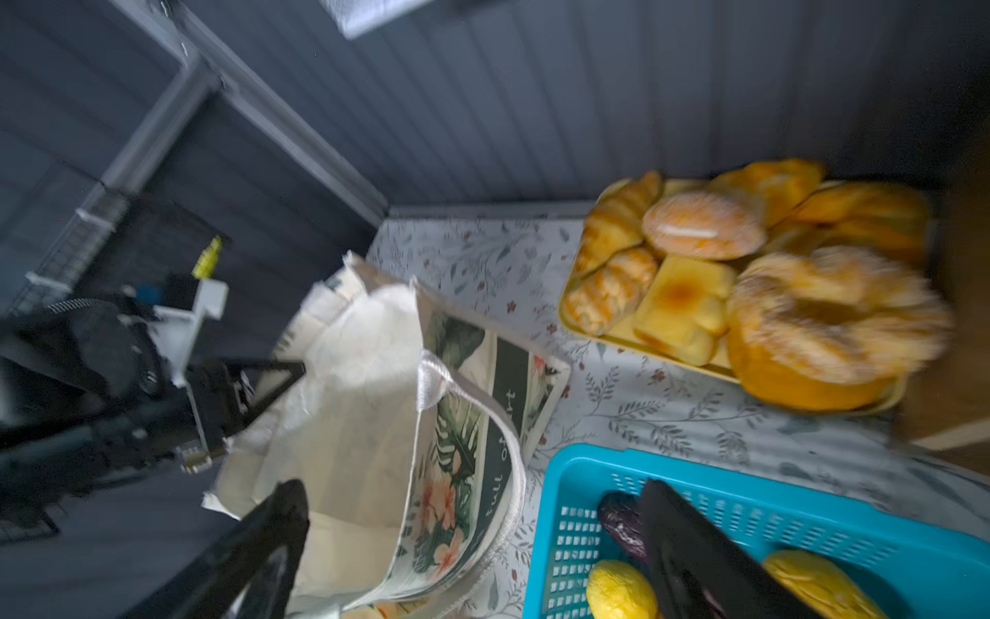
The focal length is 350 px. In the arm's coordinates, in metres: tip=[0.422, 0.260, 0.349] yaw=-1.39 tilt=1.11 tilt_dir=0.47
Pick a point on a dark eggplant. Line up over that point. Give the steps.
Dark eggplant: pixel (620, 519)
Spot straight below the gripper: (644, 522)
Error right in the picture ≈ -0.014 m
Error up in the picture ≈ 0.003 m
Picture right, in the arm's axes = (cos(yaw), sin(yaw)) = (cos(-1.39), sin(-1.39)) = (0.180, -0.984)
Picture up, in the arm's axes = (-sin(yaw), cos(yaw)) = (0.984, 0.180)
Move = error right · picture right + error up · picture up = -0.014 · (0.180, -0.984) + 0.003 · (0.984, 0.180) = (0.000, 0.014) m
Target = tip + move = (0.422, 0.260) + (0.000, 0.014) = (0.422, 0.274) m
Distance to move = √(0.000² + 0.014²) = 0.014 m
Lined up already (within 0.02 m)? 0.014 < 0.02, so yes
